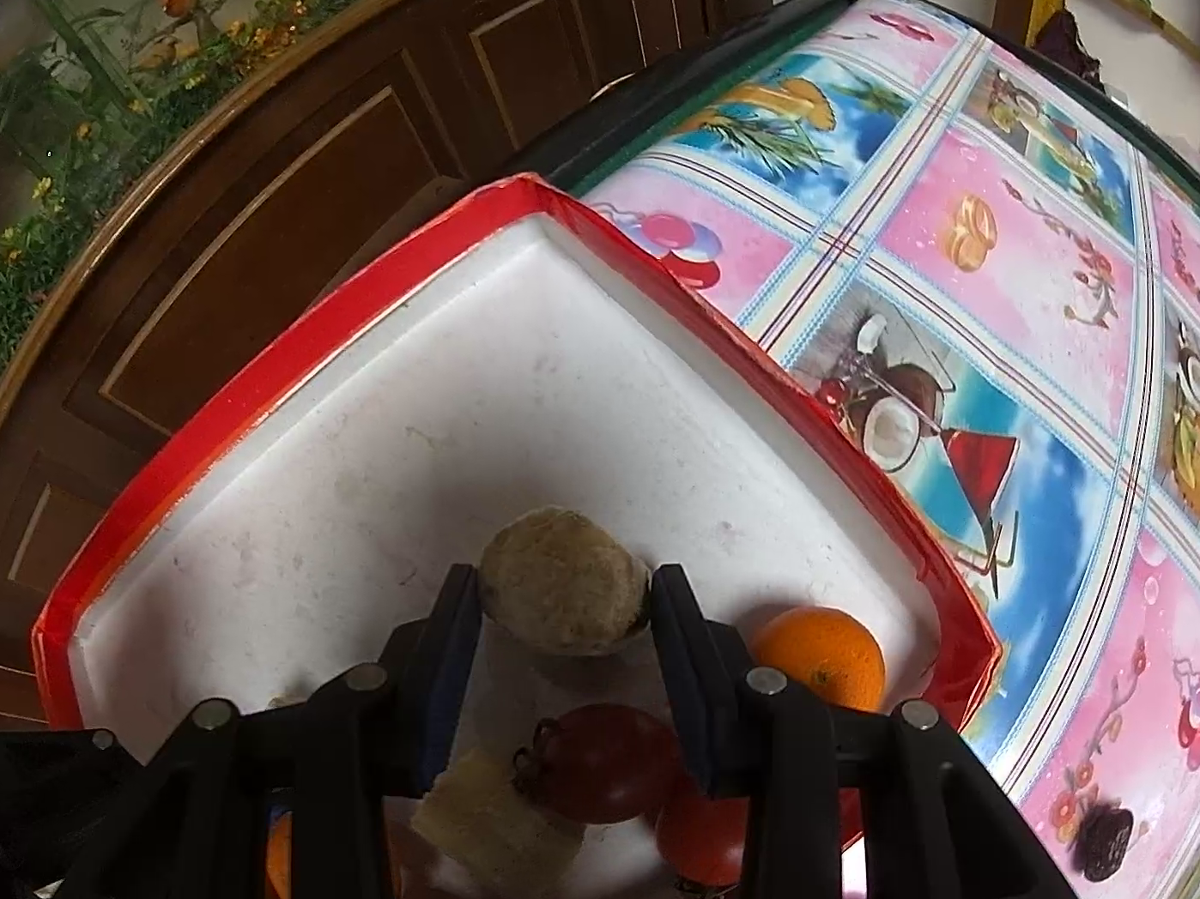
Q: Planning a pinch grasp: is the brown rough fruit at [556, 578] narrower than the 3 inches finger gap?
[A] No
[B] Yes
A: B
Q: Tell me which of the tray and the dark fruit at [603, 763] is more distant from the lens.
[A] the tray
[B] the dark fruit
A: A
Q: Estimate the camera's range to the brown rough fruit at [556, 578].
[A] 4.2 inches
[B] 2.0 inches
A: A
